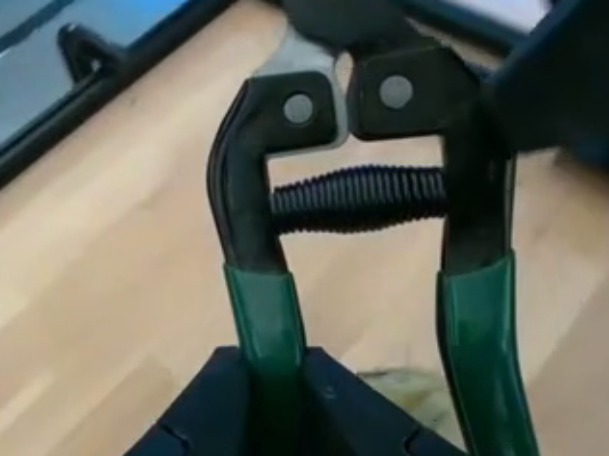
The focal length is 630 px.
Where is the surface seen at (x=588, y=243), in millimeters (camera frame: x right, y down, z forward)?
(186, 11, 446)

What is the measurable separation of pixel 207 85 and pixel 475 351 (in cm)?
46.4

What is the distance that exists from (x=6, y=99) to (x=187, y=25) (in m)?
1.407

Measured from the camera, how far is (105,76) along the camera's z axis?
1.688ft

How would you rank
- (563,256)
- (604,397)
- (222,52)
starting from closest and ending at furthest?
1. (604,397)
2. (563,256)
3. (222,52)

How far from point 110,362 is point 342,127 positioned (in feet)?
1.080

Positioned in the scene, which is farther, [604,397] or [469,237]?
[604,397]

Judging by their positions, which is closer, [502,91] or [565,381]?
[502,91]

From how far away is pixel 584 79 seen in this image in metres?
0.097

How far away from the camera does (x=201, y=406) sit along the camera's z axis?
3.06 inches

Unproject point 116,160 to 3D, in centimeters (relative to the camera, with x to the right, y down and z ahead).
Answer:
(-15.0, -5.4, 48.3)

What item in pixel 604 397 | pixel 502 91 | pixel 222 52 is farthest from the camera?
pixel 222 52

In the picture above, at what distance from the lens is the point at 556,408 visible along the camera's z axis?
380 mm

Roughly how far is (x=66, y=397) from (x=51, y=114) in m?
0.239

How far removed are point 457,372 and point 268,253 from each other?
0.115ft

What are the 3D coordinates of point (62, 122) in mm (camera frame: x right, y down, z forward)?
(-197, -87, 490)

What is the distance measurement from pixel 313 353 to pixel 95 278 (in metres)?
0.352

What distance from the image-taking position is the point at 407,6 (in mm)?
566

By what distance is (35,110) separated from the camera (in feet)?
5.557

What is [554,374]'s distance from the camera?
39.3 centimetres

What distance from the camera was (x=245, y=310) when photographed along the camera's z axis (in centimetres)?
10.0

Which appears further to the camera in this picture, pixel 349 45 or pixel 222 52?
pixel 222 52

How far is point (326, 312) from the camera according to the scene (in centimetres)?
41.2
